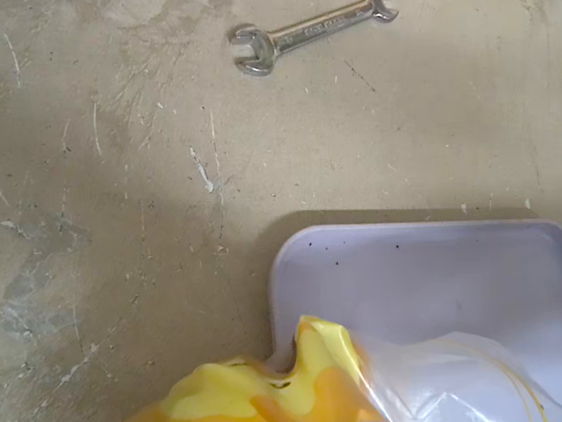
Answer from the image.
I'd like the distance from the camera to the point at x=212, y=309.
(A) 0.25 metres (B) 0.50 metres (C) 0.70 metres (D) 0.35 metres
(A) 0.25 metres
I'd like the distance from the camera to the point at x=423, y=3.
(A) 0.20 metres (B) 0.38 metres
(B) 0.38 metres
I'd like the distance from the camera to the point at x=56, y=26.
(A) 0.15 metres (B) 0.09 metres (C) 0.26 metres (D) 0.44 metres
(C) 0.26 metres
